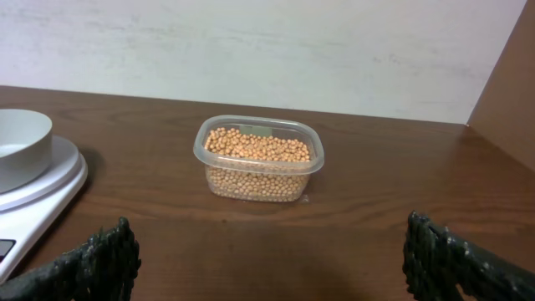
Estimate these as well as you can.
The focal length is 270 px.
Do we move right or left to line up with the bowl near 25,124?
A. right
B. left
=> B.
Check the distance from my fingertips to the white scale near 34,203.
A. 0.178 meters
B. 0.299 meters
=> B.
Along the approach direction, how far must the gripper still advance to reach the bowl near 25,124?
A. 0.159 meters
B. 0.223 meters
C. 0.080 meters
D. 0.113 meters
=> B.
